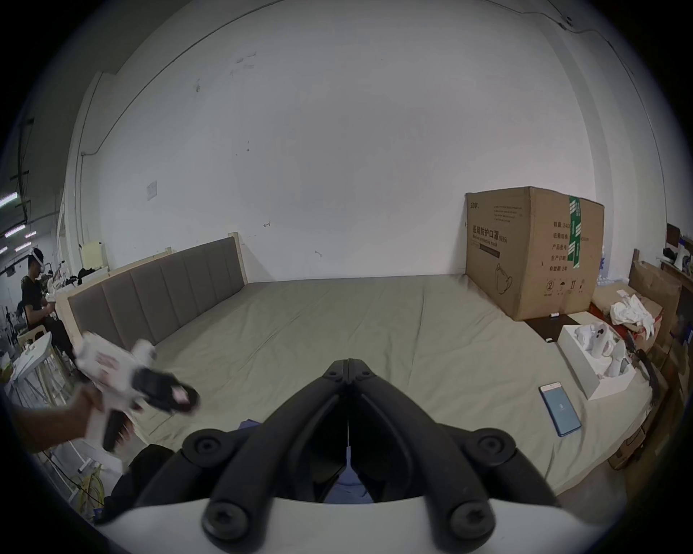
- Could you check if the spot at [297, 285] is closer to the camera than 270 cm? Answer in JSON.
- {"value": true}
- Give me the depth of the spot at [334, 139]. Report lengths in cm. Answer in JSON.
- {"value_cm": 102.4}
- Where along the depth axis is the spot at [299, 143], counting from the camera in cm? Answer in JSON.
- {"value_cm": 105.8}
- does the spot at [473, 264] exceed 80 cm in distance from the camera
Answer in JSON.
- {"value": true}
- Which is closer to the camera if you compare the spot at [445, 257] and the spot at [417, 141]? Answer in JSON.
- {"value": "spot at [417, 141]"}
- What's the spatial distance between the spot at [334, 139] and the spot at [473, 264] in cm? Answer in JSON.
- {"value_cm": 108.0}
